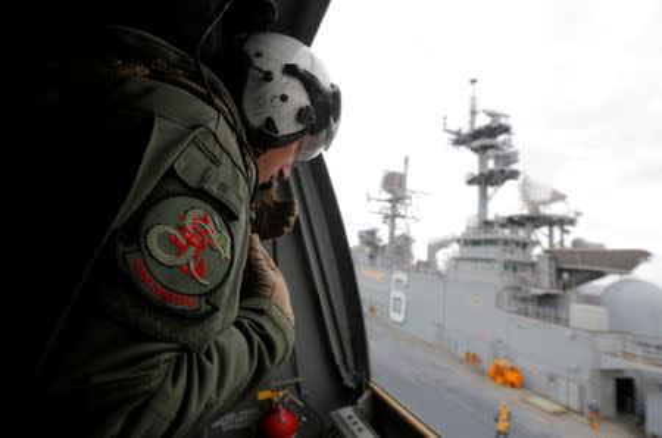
> Tell me if the shoulder patch at 181,255 is wider than 0.2 m. (yes/no)
no
> The flight helmet at 287,96 length?
0.248 m
> How far is the helmet visor at 321,124 away from the shoulder patch at 181,255?
0.449 m
> how far away is the flight helmet at 287,96 from the camera in this shot
0.702 m
